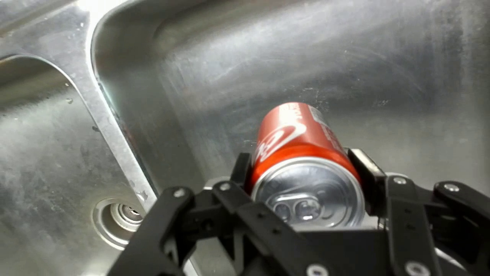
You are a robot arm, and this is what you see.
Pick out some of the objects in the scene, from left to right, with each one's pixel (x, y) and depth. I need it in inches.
1. stainless steel sink: [56, 165]; 18.2 in
2. stainless steel sink: [141, 99]; 11.9 in

